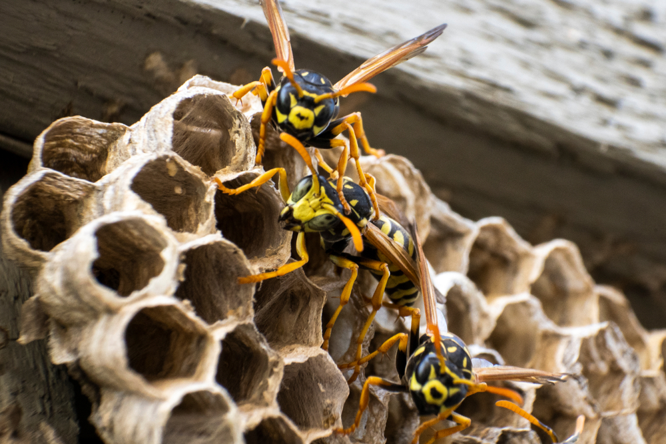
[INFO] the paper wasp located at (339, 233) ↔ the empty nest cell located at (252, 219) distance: 0.5 centimeters
